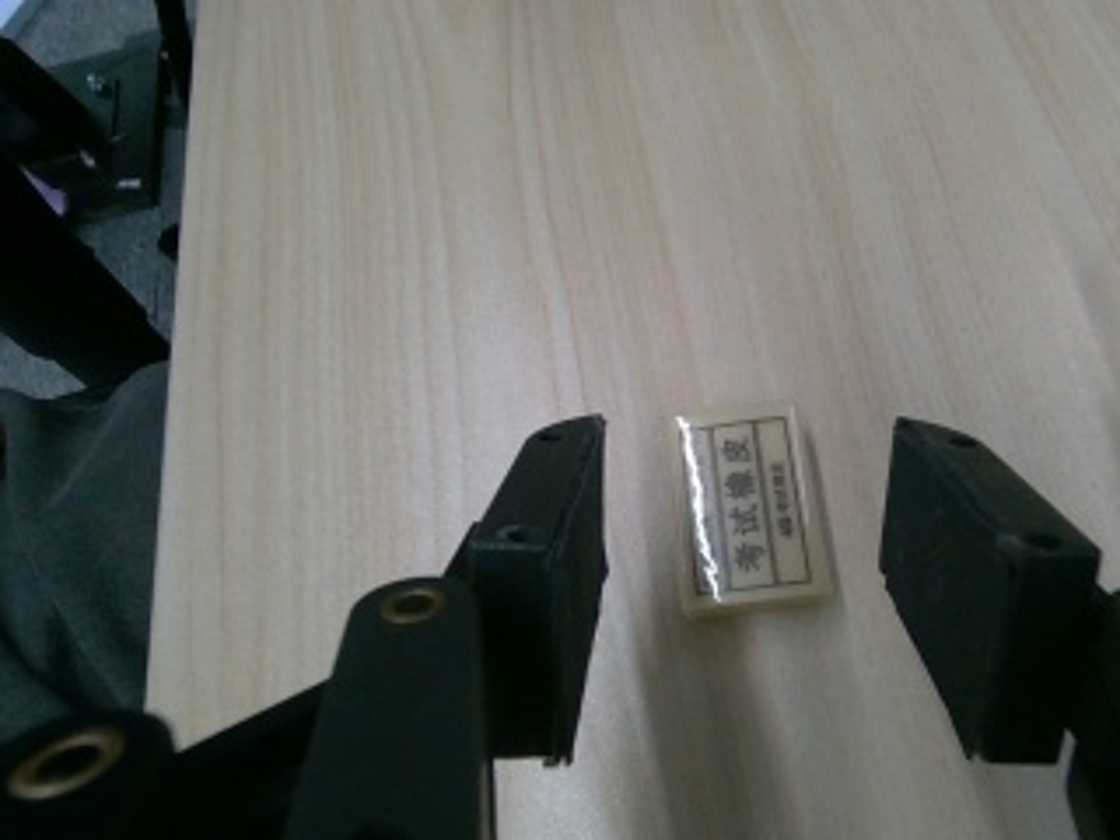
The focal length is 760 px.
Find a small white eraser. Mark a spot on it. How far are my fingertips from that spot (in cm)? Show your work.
Where the fingertips would meet: at (731, 464), depth ≈ 11.2 cm
Small white eraser: at (750, 554), depth ≈ 11.7 cm
Forward = object depth − fingertip depth = 11.7 − 11.2 = 0.5 cm
Right of the fingertips ≈ 0.3 cm
Down from the fingertips ≈ 1.4 cm
Straight-line distance = √(forward² + right² + down²) = √(0.5² + 0.3² + 1.4²) = 1.5 cm
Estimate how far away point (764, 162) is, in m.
0.16
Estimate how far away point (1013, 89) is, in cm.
16.0
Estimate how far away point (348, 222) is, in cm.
16.6
